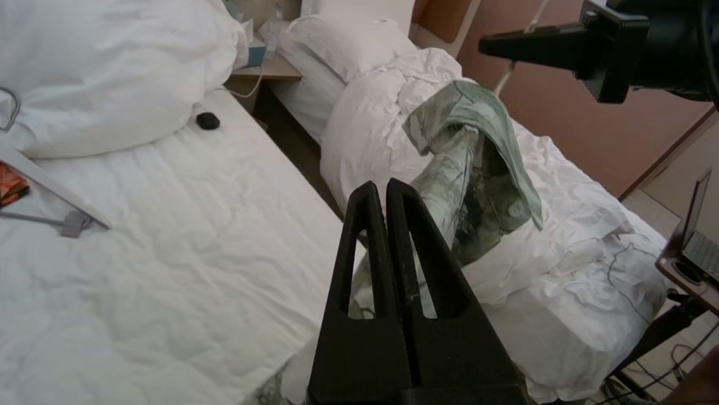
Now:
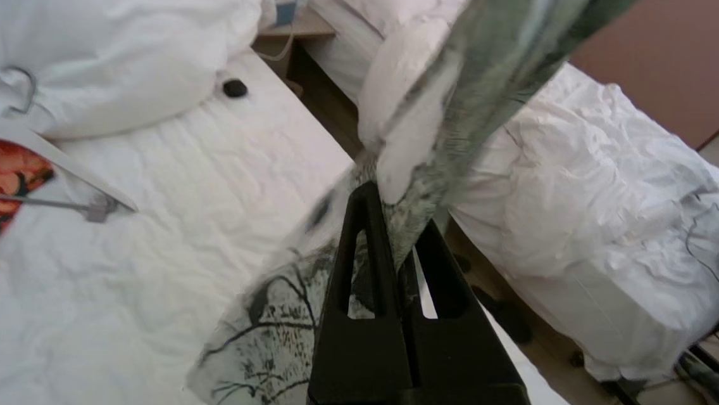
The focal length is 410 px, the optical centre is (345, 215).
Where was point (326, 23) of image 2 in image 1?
[292, 68]
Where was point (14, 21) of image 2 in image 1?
[7, 46]
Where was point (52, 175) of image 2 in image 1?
[27, 191]
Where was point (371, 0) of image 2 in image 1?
[336, 50]
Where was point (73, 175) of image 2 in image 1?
[49, 192]
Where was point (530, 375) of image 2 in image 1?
hidden
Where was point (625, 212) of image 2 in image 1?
[556, 246]
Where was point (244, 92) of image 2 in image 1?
[217, 125]
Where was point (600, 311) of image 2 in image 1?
[538, 336]
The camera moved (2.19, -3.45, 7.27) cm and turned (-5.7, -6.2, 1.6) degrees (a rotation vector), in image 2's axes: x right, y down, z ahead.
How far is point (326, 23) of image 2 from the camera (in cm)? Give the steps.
In image 1: (292, 68)
Lens distortion: small
Corrected for the turn = (292, 68) rotated by (5.7, 6.2, -1.6) degrees = (331, 23)
Parallax in x = 331 - 326 = 5 px, too small to triangulate
Depth ~ 169.3 cm
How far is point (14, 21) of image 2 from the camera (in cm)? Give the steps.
In image 1: (7, 46)
Lens distortion: small
Corrected for the turn = (7, 46) rotated by (5.7, 6.2, -1.6) degrees = (58, 21)
Parallax in x = 58 - 14 = 44 px
Pixels from centre = 58 - 345 = -287 px
Depth = (focal length * move right - pixels from centre * move ahead) / parallax = (410 * 2.19 - (-287) * 7.27) / 44 = (897.9 - (-2086.49)) / 44 = 2984.39 / 44 = 67.8 cm
